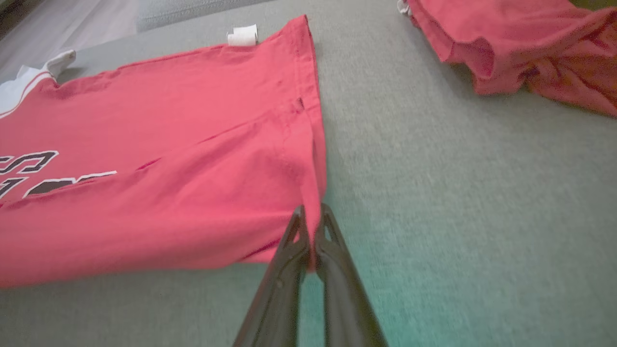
<question>The spot at (74,80) vs the spot at (371,253), which is nearer the lens?</question>
<answer>the spot at (371,253)</answer>
<question>Please report the distance between the lens and the spot at (409,199). In centimetres, please.</question>
<answer>14.2 cm</answer>
<question>From where the camera is, is the spot at (114,330) the more distant one compared to the spot at (73,186)? Write 1 for yes and 0 for no.</question>
<answer>0</answer>
<question>So how far away from us is the spot at (489,308) in this picture? In centimetres, please.</question>
<answer>11.4 cm</answer>
<question>How much is the distance from the spot at (542,71) to the spot at (489,308)? In centimetres, please.</question>
<answer>15.7 cm</answer>
<question>Find the distance between the spot at (73,186) and the spot at (371,253). In centimetres, please.</question>
<answer>20.3 cm</answer>
<question>Depth of the spot at (542,71) from the viewer? In centimetres, please.</question>
<answer>14.9 cm</answer>
